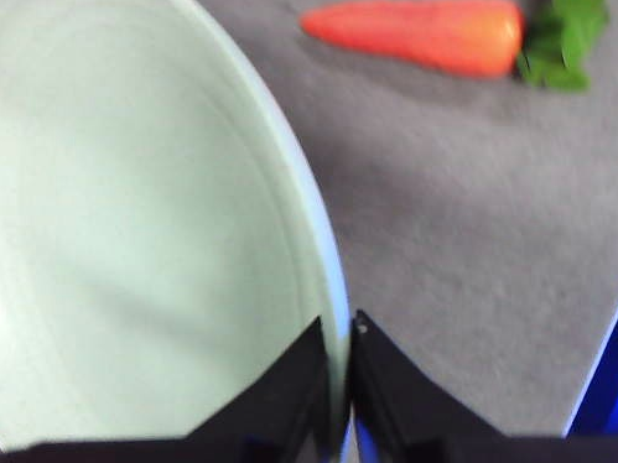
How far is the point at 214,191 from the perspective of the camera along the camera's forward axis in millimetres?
156

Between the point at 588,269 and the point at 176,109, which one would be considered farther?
the point at 588,269

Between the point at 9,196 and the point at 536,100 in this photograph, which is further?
the point at 536,100

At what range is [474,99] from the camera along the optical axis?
1.086 ft

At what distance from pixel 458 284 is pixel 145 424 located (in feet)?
0.646

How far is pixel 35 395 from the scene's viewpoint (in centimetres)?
21.1

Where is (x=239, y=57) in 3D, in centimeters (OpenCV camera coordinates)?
(-1.3, -3.4, 11.0)

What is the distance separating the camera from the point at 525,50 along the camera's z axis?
11.73 inches

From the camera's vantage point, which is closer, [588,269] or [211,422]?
[211,422]

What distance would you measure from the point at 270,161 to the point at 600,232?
255 mm

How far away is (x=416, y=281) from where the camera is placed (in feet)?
1.089

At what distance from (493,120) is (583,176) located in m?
0.060

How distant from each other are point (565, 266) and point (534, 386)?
2.68 inches

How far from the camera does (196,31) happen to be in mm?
125

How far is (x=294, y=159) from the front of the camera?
0.105 m

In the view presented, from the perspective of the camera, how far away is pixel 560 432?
298 millimetres

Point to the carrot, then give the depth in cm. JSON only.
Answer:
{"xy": [420, 32], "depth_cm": 31.8}

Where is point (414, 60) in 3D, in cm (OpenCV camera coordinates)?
(6.3, -10.3, 33.2)
